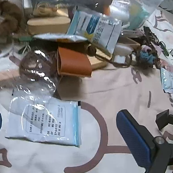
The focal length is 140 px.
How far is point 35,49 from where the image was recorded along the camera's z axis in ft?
0.67

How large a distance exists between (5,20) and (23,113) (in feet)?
0.53

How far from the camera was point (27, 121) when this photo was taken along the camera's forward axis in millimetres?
163

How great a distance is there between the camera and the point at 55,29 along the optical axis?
24.0 cm

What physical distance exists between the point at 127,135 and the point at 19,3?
374 millimetres

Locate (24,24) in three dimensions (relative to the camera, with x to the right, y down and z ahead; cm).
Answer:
(-11.8, -12.0, 22.7)

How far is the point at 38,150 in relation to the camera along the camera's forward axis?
0.15 metres

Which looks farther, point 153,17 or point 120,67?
point 153,17

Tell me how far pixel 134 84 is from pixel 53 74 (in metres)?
0.16

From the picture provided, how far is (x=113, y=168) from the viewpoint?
168 mm

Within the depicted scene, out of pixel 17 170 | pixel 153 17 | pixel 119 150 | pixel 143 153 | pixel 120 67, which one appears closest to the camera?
pixel 143 153

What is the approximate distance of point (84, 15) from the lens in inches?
9.46

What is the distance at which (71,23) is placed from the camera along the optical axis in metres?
0.25

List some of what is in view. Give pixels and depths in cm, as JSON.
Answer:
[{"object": "brown leather pouch", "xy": [73, 62], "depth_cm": 18.5}]

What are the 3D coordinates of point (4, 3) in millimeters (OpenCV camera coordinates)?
(-181, -191, 231)

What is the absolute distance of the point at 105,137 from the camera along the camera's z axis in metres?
0.19

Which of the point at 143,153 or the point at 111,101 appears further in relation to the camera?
the point at 111,101

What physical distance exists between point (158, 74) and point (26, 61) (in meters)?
0.29
